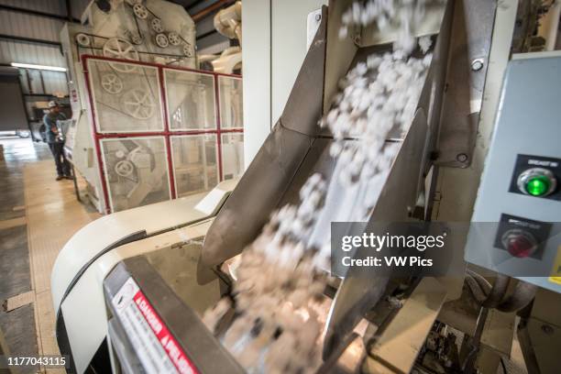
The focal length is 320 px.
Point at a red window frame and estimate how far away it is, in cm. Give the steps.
Location: (165, 120)
Endpoints: (92, 122), (242, 126)
Apparent span = sqrt((242 - 92)^2 + (126 - 122)^2) = 150 px
Real span: about 204.9 cm
Distance from the camera = focal length * real span / apparent span = 320 * 204.9 / 150 = 437.1 cm
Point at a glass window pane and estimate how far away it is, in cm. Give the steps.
Location: (125, 97)
Endpoints: (89, 60), (158, 130)
Apparent span = sqrt((158 - 89)^2 + (130 - 60)^2) = 98 px
Real span: about 123.0 cm
Distance from the camera = focal length * real span / apparent span = 320 * 123.0 / 98 = 401.6 cm
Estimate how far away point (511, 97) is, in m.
1.272
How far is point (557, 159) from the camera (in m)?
1.236
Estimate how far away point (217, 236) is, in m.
1.695
